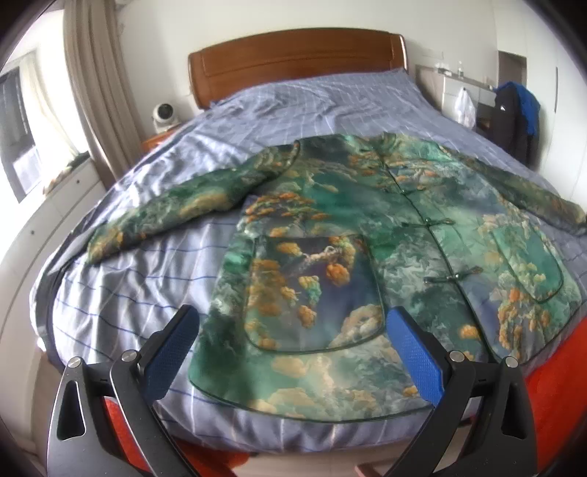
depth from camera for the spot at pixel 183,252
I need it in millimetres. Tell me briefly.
318 mm or so.
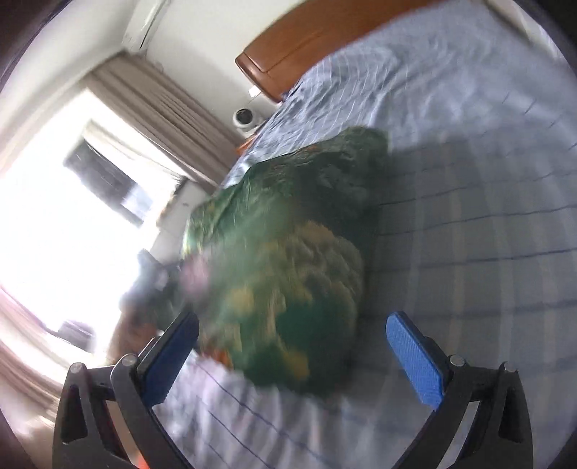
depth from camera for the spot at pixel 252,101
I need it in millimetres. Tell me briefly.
1619 mm or so.
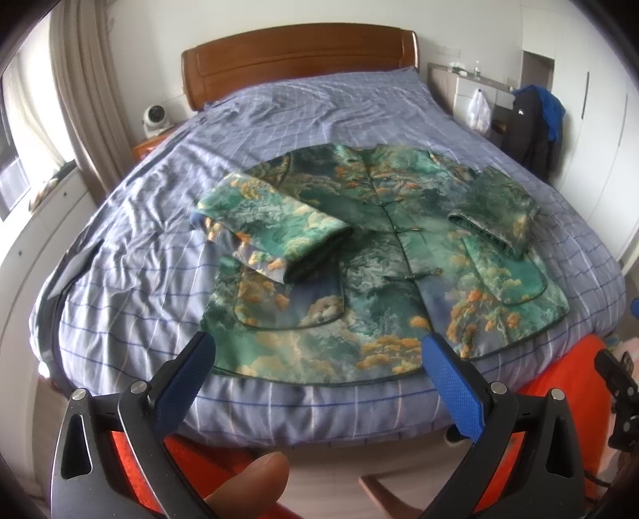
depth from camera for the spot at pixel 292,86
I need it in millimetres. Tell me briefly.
1241 mm or so.
